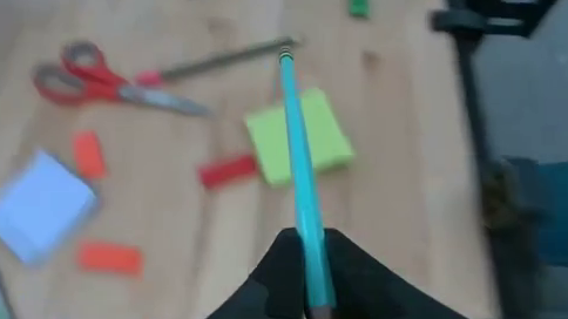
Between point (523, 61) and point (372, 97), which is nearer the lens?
point (372, 97)
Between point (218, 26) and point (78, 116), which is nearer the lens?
point (78, 116)
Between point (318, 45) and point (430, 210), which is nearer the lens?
point (430, 210)
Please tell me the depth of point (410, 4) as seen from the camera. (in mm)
445 mm
